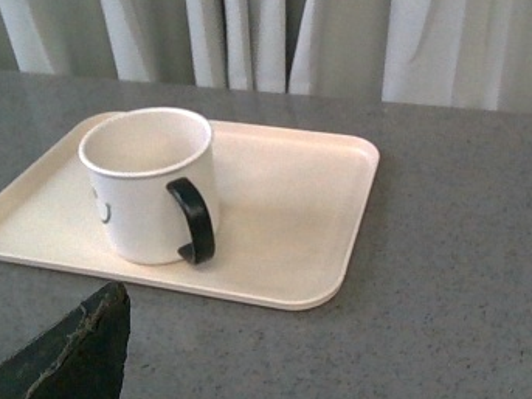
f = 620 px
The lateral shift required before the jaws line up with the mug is 16 centimetres left.
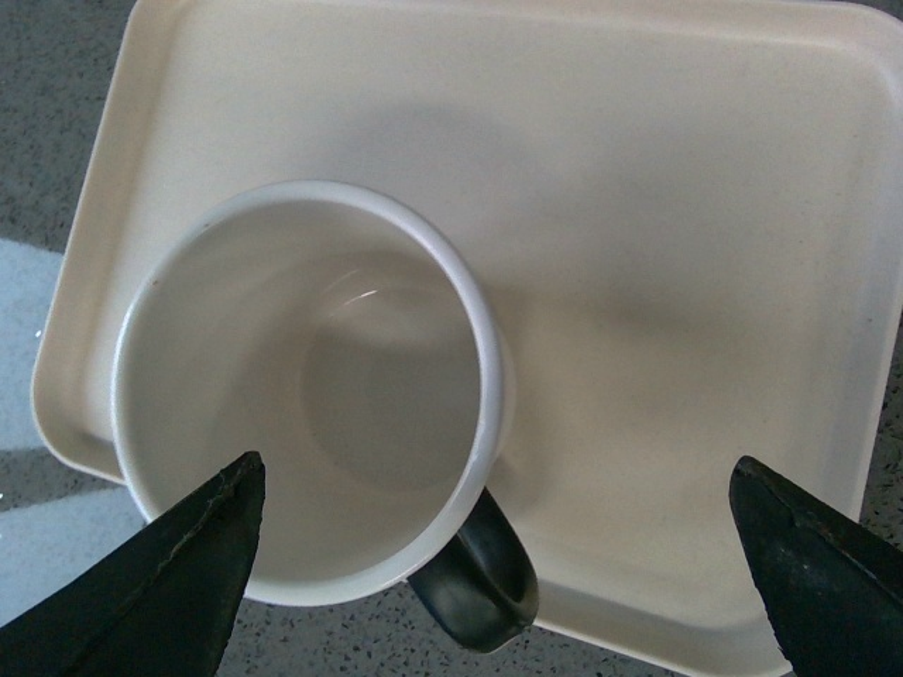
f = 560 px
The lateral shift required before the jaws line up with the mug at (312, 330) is 6 centimetres left.
